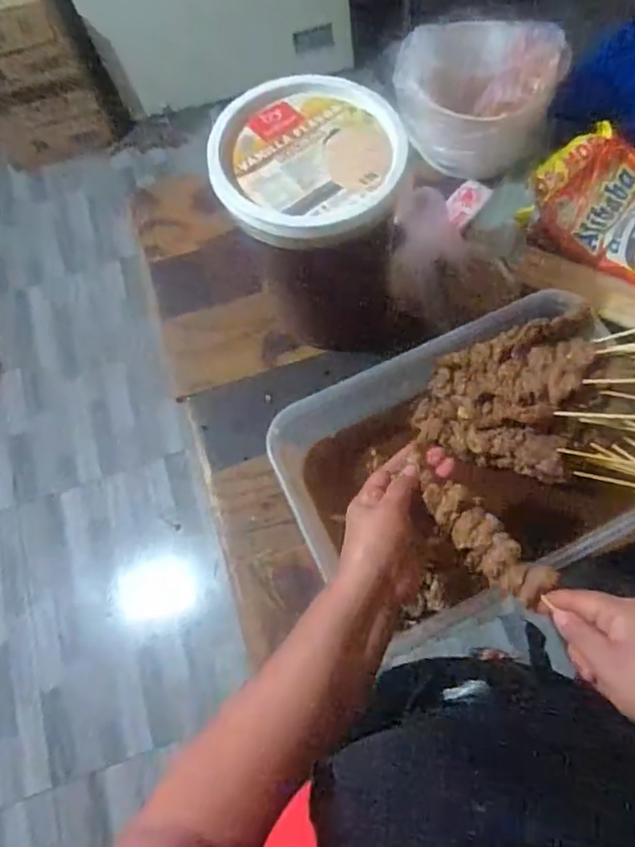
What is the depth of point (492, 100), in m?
0.695
